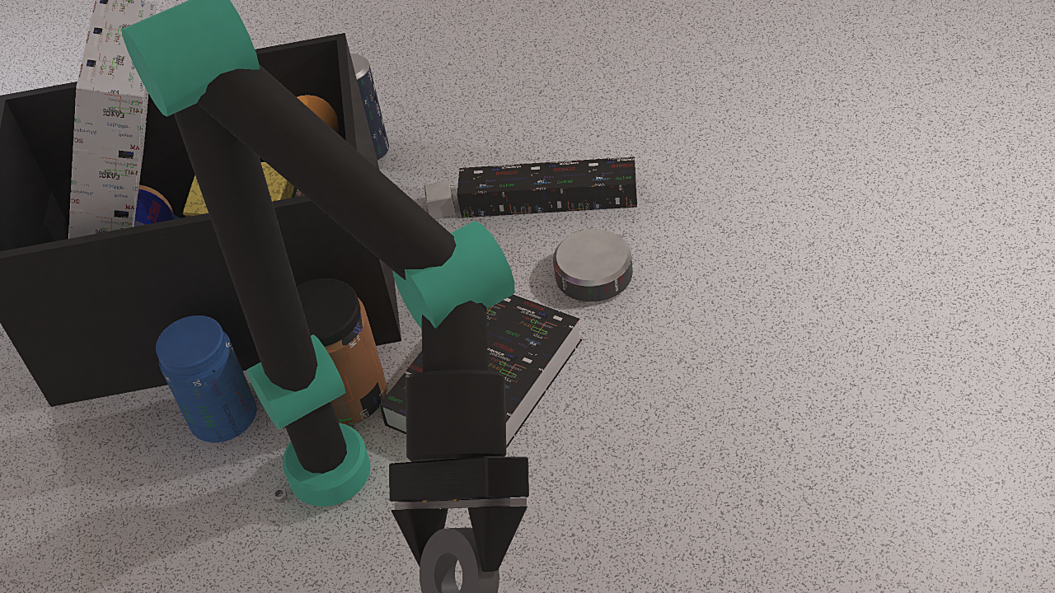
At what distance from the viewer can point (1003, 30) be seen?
168.5 centimetres

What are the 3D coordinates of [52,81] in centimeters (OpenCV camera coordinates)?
(-64.7, -29.3, 182.8)

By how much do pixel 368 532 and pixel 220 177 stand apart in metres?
0.45

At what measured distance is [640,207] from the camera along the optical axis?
1539mm

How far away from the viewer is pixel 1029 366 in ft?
4.36

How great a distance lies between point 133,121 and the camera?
1.24 meters

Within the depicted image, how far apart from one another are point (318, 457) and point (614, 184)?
475mm

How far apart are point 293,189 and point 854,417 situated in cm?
60.6

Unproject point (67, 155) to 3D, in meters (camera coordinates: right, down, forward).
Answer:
(-0.516, -0.159, 1.506)

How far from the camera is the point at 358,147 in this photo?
1.34 m

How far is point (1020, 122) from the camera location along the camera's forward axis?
1568 millimetres

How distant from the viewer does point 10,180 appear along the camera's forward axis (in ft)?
4.62

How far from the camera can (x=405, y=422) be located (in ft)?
4.40

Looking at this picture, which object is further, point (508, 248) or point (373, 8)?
point (373, 8)

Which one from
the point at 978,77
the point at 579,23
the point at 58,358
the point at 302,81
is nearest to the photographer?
the point at 58,358

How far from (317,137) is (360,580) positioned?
0.50 m

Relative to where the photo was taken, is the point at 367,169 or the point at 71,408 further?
the point at 71,408
